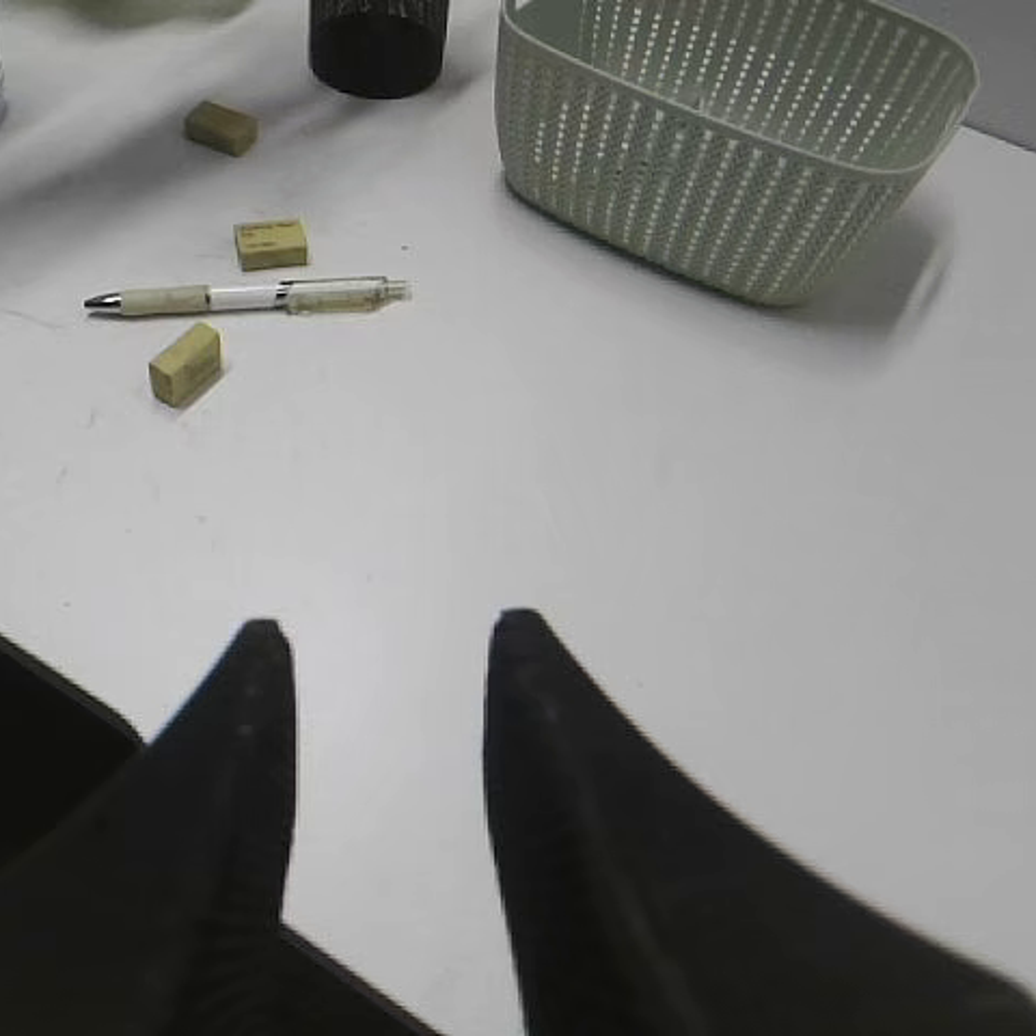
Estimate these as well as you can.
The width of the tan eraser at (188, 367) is 3.4 cm.
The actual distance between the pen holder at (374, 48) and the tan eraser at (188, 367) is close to 24.4 cm.
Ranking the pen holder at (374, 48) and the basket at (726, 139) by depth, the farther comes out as the pen holder.
